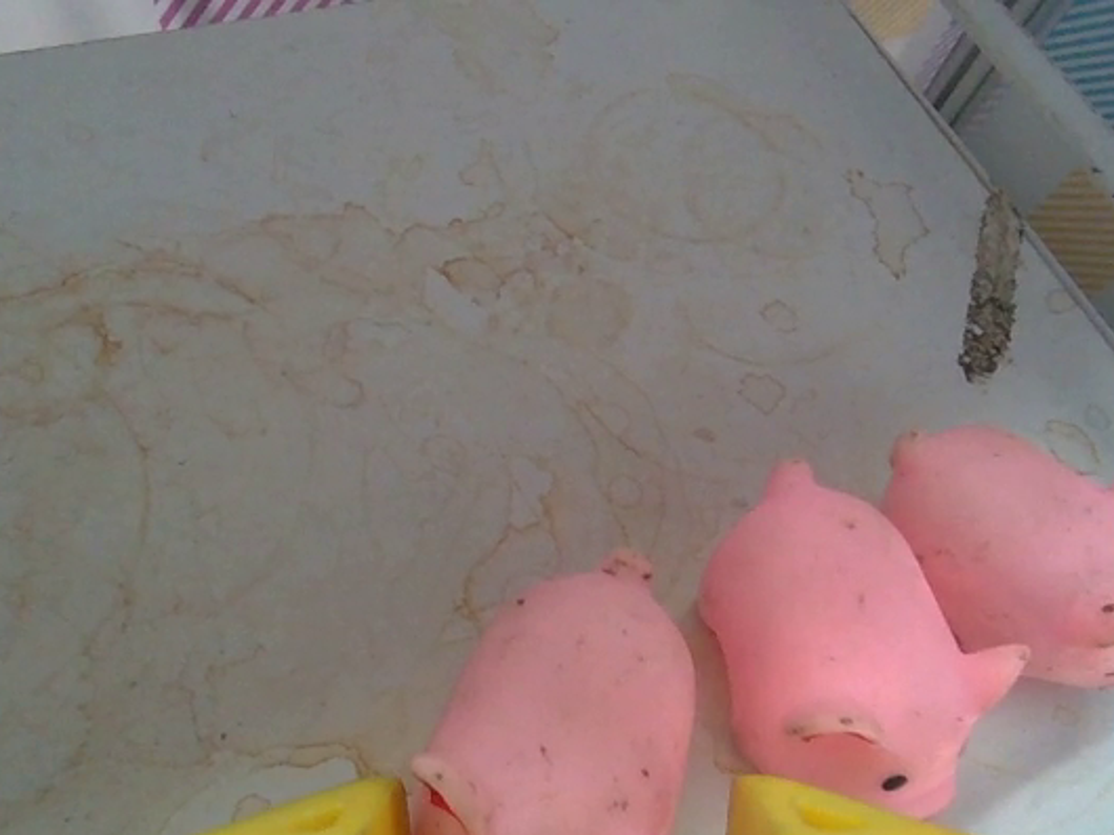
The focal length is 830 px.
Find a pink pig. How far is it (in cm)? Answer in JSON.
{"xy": [553, 766], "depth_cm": 8.7}
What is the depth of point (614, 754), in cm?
8.9
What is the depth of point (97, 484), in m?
0.12
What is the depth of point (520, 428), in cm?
13.4
